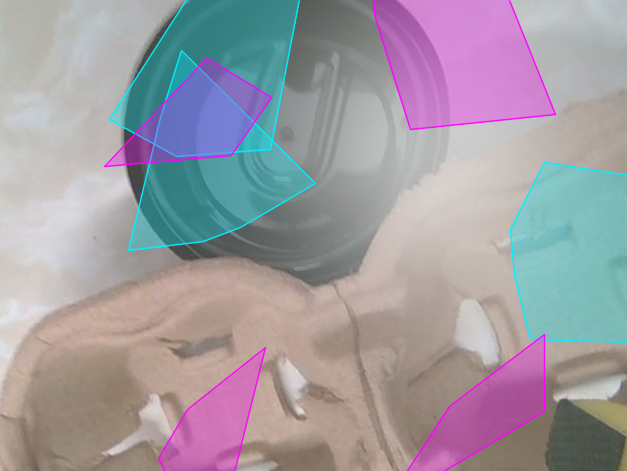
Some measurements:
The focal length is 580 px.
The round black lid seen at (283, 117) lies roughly 101 mm from the fingertips.
